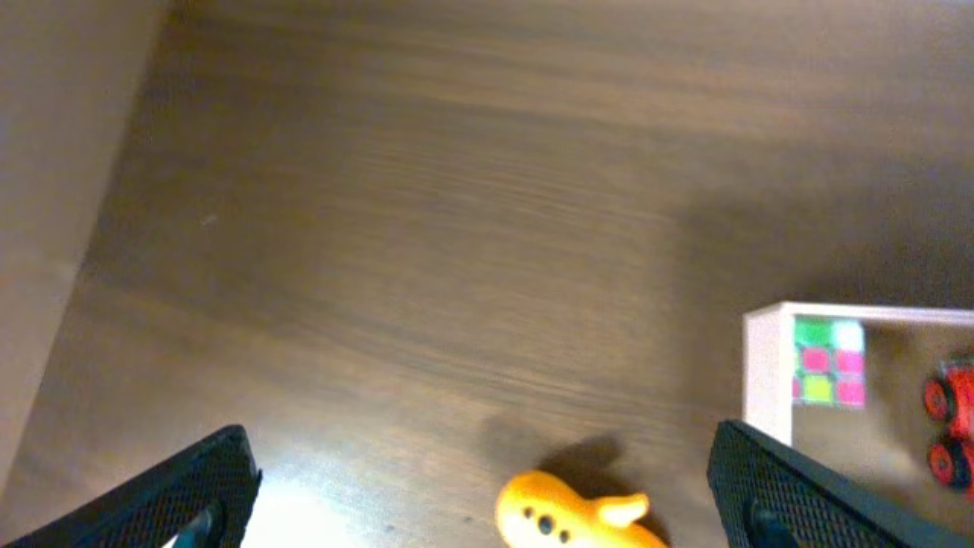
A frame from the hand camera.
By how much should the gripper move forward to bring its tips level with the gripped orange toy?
I'd say 169 mm.
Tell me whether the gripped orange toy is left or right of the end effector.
Right!
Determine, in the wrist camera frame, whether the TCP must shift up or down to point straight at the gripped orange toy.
In the picture, down.
